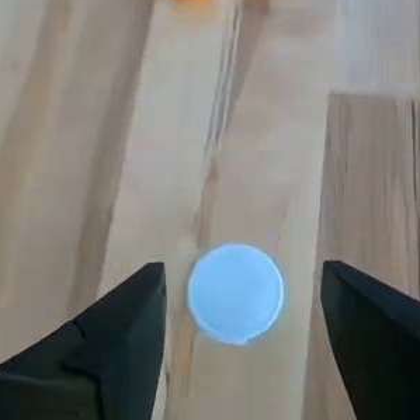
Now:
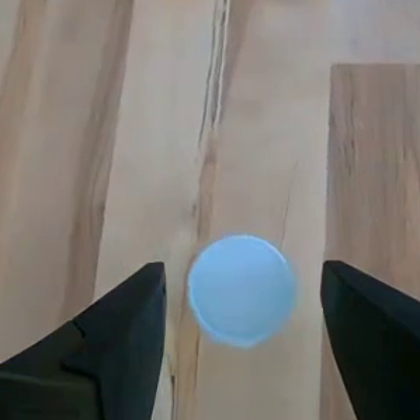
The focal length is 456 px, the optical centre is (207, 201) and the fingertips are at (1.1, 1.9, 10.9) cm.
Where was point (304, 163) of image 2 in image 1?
[300, 182]
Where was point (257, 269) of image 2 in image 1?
[252, 276]
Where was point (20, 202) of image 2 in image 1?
[32, 207]
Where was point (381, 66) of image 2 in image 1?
[375, 97]
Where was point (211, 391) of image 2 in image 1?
[203, 389]
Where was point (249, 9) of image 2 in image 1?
[256, 37]
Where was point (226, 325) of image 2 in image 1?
[221, 326]
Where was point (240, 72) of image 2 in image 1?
[245, 94]
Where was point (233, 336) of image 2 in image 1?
[228, 336]
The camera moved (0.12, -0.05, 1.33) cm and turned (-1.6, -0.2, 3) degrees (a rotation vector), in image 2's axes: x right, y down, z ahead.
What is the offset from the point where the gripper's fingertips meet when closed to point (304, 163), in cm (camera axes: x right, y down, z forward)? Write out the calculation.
In image 1: (300, 182)
Lens distortion: small
Without the rotation = (300, 182) rotated by (1.6, 0.2, -3) degrees = (300, 164)
Disparity in x = 300 − 304 = -4 px, too small to triangulate
Depth ≈ 17.8 cm
Right of the camera = (x − centre x) × depth / focal length = (304 − 207) × 17.8 / 456 = 3.8 cm
Down from the camera = (y − centre y) × depth / focal length = (163 − 201) × 17.8 / 456 = -1.5 cm
From the fingertips = (right, down, depth) − fingertips = (3.8, -1.5, 17.8) − (1.1, 1.9, 10.9) = (2.7, -3.4, 6.9) cm
Between the fingers? no
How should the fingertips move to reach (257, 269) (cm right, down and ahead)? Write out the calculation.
In image 1: (252, 276)
Lens distortion: small
Without the rotation = (252, 276) rotated by (1.6, 0.2, -3) degrees = (257, 261)
Disparity in y = 261 − 269 = -8 px, too small to triangulate
Depth ≈ 11.0 cm
Right of the camera = (x − centre x) × depth / focal length = (257 − 207) × 11.0 / 456 = 1.2 cm
Down from the camera = (y − centre y) × depth / focal length = (269 − 201) × 11.0 / 456 = 1.6 cm
From the fingertips = (right, down, depth) − fingertips = (1.2, 1.6, 11.0) − (1.1, 1.9, 10.9) = (0.1, -0.3, 0.1) cm
Between the fingers? yes
